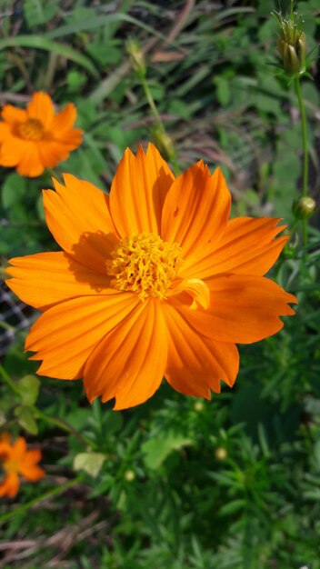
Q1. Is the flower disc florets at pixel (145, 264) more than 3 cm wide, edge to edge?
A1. No.

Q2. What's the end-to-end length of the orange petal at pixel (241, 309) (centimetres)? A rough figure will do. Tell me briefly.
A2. close to 2 cm

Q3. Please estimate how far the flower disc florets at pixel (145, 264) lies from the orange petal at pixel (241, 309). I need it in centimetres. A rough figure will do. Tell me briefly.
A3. Looks like 2 cm.

